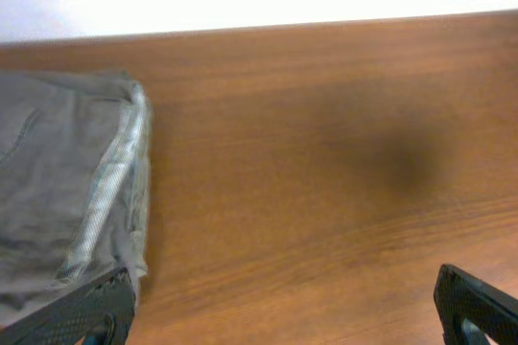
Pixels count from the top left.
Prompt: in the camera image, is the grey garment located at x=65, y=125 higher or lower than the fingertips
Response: Higher

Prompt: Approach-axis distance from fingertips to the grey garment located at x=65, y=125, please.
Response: 23.7 centimetres

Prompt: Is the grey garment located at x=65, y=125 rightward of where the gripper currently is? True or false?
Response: False

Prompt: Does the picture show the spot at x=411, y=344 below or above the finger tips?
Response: Below

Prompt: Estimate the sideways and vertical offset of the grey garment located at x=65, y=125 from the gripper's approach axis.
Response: 22.9 centimetres to the left, then 2.4 centimetres down

